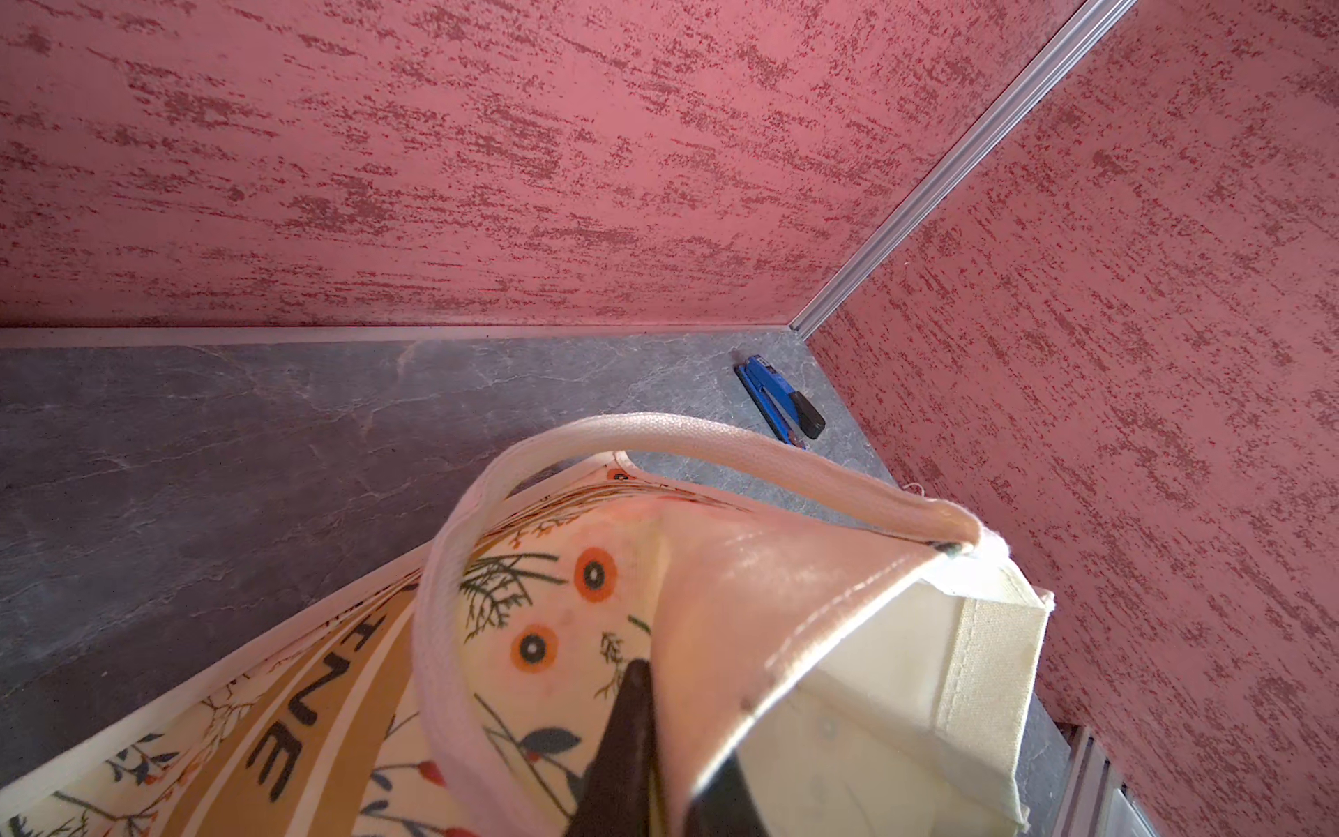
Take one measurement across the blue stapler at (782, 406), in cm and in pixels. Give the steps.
Real size ≈ 14.0 cm
Edge pixels: (744, 362), (809, 438)
Apparent size = √((809 - 744)² + (438 - 362)²) = 100 px
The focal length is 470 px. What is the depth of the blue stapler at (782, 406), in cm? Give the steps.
Depth = focal length · real size / apparent size = 470 · 14.0 / 100 = 65.8 cm
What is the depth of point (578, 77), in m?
0.36
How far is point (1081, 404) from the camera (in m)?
0.65
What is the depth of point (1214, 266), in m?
0.55
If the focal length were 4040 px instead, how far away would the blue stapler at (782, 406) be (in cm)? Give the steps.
Depth = focal length · real size / apparent size = 4040 · 14.0 / 100 = 565.6 cm
